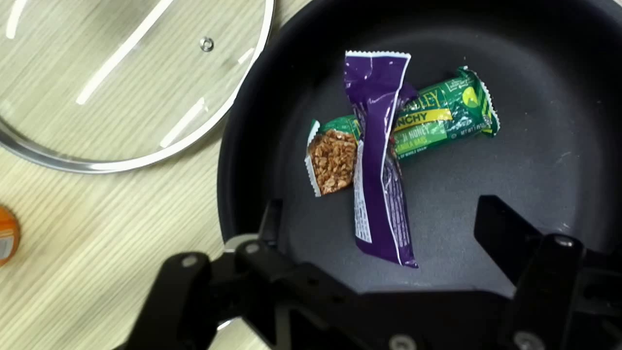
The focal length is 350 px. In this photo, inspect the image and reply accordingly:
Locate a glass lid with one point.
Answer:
(146, 83)

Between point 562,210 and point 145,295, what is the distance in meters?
0.325

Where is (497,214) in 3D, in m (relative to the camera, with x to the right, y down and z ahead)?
(0.072, 0.017, 0.139)

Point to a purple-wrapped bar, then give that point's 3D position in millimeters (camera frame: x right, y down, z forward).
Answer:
(376, 150), at (39, -13, 222)

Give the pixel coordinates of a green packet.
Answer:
(444, 116)

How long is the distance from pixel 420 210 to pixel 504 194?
6.2 centimetres

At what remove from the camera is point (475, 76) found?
0.244 m

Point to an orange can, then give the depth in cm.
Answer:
[7, 233], 27.5 cm

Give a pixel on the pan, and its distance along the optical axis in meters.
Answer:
[525,170], 0.261 meters

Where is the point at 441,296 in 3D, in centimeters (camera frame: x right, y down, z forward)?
(3.2, 3.2, 9.0)

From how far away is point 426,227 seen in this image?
26.6 cm

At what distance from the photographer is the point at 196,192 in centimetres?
27.9

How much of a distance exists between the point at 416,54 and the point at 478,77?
0.160 ft

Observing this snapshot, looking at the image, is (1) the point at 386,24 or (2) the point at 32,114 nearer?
(1) the point at 386,24

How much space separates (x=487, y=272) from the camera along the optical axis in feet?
0.865

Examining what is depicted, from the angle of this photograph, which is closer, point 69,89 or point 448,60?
point 448,60

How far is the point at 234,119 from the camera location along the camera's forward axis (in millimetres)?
217

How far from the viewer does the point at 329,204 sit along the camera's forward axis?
0.883ft

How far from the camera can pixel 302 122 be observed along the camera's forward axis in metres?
0.262

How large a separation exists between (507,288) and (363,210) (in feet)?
0.418

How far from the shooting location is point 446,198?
0.868ft
